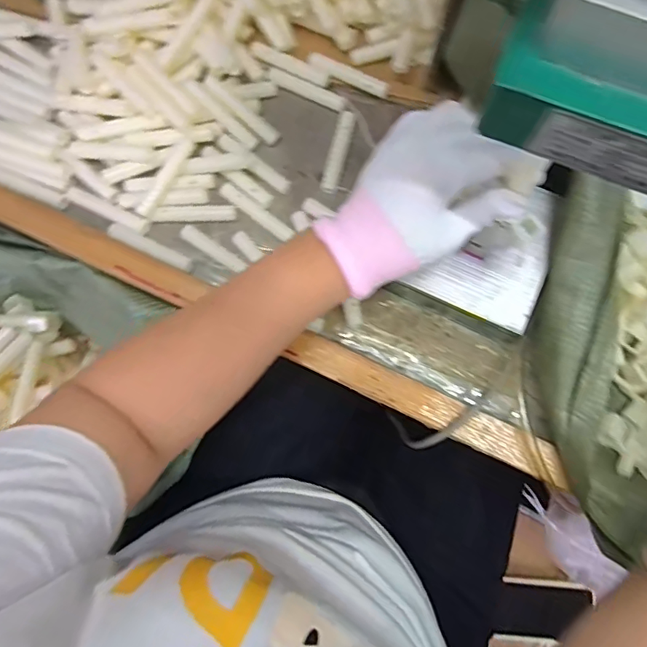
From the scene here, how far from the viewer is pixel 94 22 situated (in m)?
0.446

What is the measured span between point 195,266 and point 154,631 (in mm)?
296

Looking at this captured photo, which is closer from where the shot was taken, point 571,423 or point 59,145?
point 571,423

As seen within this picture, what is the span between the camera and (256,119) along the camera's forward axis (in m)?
0.457

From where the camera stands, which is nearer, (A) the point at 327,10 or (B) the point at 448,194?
(B) the point at 448,194

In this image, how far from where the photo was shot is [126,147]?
1.493 feet

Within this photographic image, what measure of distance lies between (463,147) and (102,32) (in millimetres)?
372

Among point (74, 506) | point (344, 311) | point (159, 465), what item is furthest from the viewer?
point (344, 311)

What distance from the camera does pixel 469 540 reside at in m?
0.481

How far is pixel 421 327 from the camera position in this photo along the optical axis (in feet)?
1.446

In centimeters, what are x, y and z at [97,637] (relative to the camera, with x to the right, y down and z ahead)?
(-8.4, 11.6, 20.5)

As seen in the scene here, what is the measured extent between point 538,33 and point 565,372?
0.948 ft

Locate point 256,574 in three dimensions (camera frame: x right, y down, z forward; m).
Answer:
(-0.034, 0.129, 0.280)

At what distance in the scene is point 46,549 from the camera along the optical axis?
24.6 centimetres

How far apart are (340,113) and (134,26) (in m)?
0.204

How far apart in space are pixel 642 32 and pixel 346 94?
0.362 metres

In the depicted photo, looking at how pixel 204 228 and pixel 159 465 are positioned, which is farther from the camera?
pixel 204 228

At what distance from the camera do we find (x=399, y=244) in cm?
29.8

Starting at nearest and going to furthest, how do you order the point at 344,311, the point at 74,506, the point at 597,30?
1. the point at 597,30
2. the point at 74,506
3. the point at 344,311

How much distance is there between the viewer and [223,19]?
1.478 feet

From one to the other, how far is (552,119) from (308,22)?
353 mm

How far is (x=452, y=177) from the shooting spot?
0.284 metres

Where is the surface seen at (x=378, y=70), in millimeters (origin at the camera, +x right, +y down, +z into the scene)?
(54, -245, 467)
